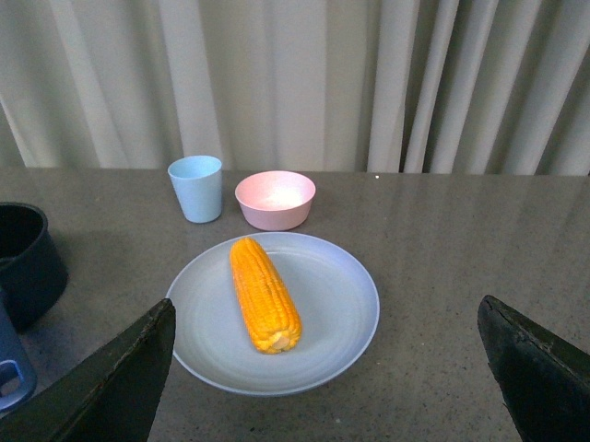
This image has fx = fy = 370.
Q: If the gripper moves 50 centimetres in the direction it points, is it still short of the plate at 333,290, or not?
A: no
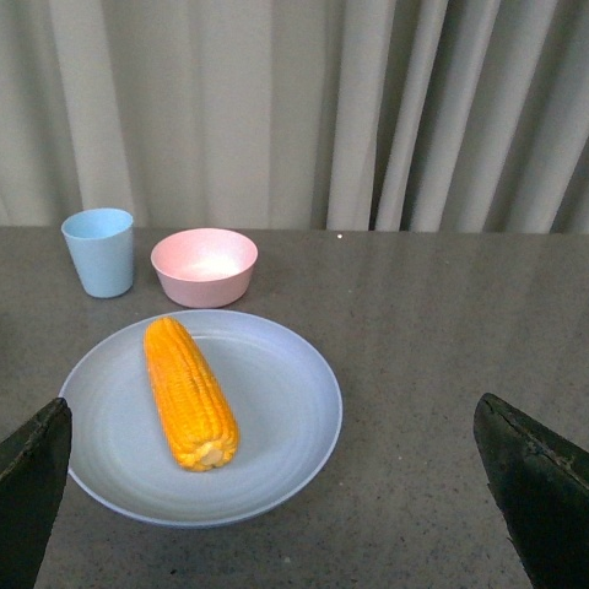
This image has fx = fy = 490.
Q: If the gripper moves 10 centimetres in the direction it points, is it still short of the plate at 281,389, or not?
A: yes
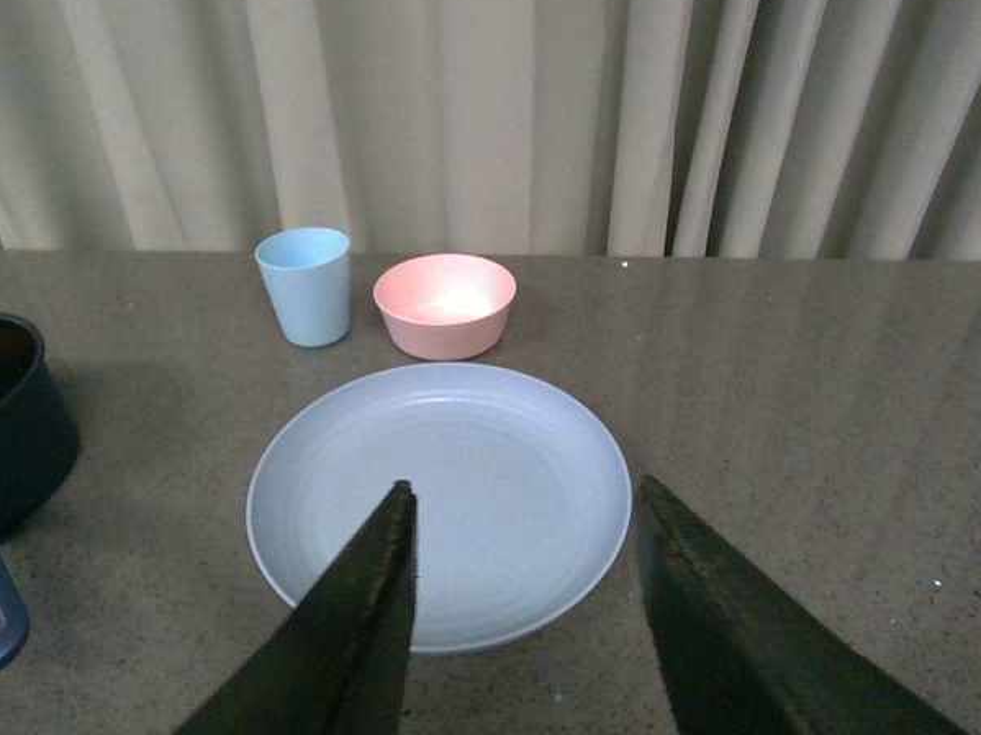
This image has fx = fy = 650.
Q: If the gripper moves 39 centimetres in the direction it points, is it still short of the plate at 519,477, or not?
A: no
